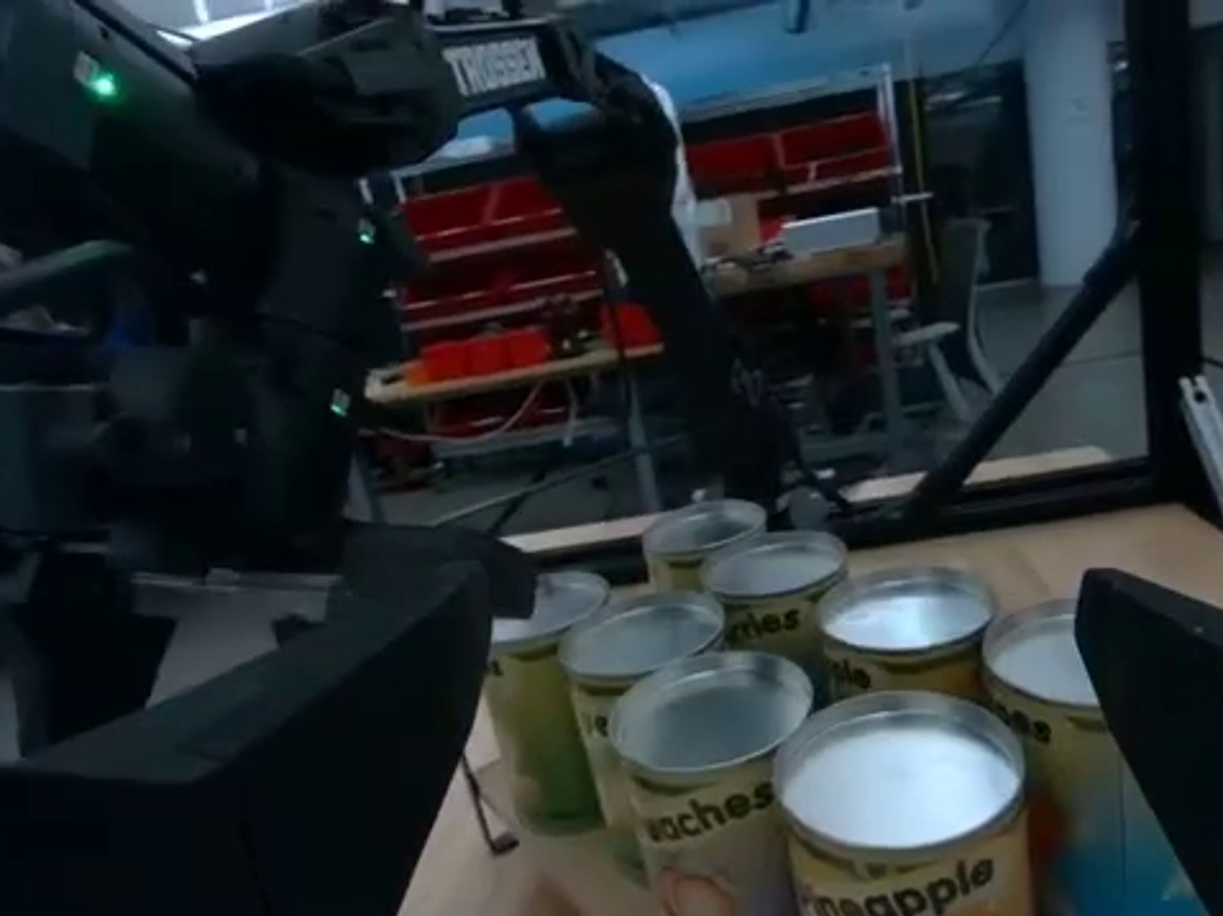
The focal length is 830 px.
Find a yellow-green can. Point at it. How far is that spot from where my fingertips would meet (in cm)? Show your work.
Where the fingertips would meet: pixel (806, 613), depth ≈ 11.0 cm
Yellow-green can: pixel (528, 687), depth ≈ 35.0 cm
Forward = object depth − fingertip depth = 35.0 − 11.0 = 24.0 cm
Right of the fingertips ≈ -9.5 cm
Down from the fingertips ≈ 7.3 cm
Distance = √(forward² + right² + down²) = √(24.0² + (-9.5)² + 7.3²) = 26.8 cm
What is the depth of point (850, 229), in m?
3.002
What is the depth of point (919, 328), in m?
3.180
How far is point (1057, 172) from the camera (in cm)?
479.8
